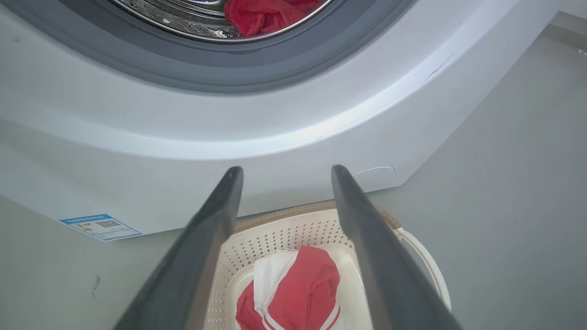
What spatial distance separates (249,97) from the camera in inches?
9.49

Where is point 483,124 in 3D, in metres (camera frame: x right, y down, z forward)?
(0.569, -0.103, 0.658)

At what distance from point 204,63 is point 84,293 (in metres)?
0.467

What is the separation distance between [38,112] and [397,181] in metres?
0.526

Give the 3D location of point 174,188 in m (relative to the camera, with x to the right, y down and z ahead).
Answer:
(-0.165, 0.042, 0.317)

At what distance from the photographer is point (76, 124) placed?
8.36 inches

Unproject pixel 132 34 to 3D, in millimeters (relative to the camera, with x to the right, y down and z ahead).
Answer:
(-142, -111, 196)

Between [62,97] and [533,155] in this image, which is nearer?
[62,97]

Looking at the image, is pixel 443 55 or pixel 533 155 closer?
pixel 443 55

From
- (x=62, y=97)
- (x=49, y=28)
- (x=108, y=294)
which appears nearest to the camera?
(x=49, y=28)

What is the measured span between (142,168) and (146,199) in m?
0.080

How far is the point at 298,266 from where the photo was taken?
13.57 inches

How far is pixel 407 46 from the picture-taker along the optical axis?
22.7 cm

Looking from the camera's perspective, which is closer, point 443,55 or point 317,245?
point 443,55

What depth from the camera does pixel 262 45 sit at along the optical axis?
0.262m

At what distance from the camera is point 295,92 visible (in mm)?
249

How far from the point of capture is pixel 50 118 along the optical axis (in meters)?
0.199

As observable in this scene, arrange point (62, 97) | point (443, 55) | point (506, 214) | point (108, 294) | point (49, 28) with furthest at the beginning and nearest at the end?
1. point (506, 214)
2. point (108, 294)
3. point (443, 55)
4. point (62, 97)
5. point (49, 28)

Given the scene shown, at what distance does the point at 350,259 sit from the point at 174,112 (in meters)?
0.386

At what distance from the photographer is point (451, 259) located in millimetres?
443

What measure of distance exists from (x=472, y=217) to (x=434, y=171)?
0.419 feet

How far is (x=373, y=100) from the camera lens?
27.2 centimetres

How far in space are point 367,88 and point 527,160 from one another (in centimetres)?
64.2
